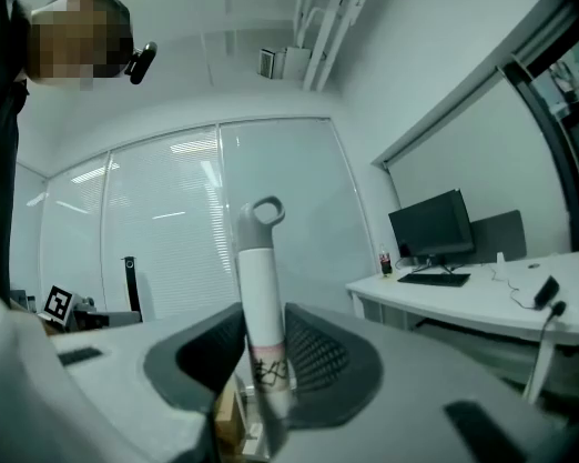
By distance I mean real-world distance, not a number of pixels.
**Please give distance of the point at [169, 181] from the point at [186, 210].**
Straight-line distance, the point at [169, 181] to the point at [186, 210]: 12 in.

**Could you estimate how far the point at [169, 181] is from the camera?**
The point at [169, 181] is at a depth of 44 in.

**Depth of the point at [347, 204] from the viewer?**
The camera is separated from the point at [347, 204] by 55 in.

